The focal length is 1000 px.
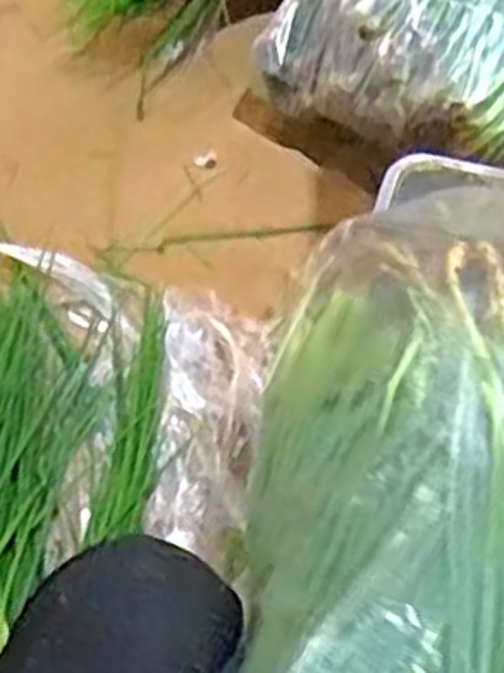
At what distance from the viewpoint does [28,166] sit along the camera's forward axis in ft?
3.801

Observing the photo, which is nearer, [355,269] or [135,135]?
[355,269]

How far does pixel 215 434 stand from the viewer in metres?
0.931

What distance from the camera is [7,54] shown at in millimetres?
1226

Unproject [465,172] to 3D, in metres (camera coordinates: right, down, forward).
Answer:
(0.172, -0.132, 0.801)

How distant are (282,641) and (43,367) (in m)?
0.598

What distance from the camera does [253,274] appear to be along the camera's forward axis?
1071mm

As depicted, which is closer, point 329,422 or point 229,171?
point 329,422

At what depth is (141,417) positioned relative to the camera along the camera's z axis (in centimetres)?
93.9

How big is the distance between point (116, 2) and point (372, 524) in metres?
0.863

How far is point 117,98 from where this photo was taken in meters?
1.181

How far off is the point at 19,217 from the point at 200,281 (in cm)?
22.4

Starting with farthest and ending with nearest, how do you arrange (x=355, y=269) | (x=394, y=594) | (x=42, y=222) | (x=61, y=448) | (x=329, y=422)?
1. (x=42, y=222)
2. (x=61, y=448)
3. (x=355, y=269)
4. (x=329, y=422)
5. (x=394, y=594)

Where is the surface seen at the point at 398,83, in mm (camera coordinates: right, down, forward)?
(147, -253, 999)

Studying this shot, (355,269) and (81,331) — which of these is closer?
(355,269)

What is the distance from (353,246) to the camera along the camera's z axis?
661 millimetres

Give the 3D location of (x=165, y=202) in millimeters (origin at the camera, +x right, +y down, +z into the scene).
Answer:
(-92, -145, 1091)

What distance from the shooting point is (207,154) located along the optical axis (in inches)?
44.66

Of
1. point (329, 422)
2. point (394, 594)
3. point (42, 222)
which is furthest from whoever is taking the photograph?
point (42, 222)

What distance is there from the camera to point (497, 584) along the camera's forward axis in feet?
1.405

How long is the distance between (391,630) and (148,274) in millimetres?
691

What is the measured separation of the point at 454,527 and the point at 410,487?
0.095 feet

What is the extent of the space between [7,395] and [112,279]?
0.560ft
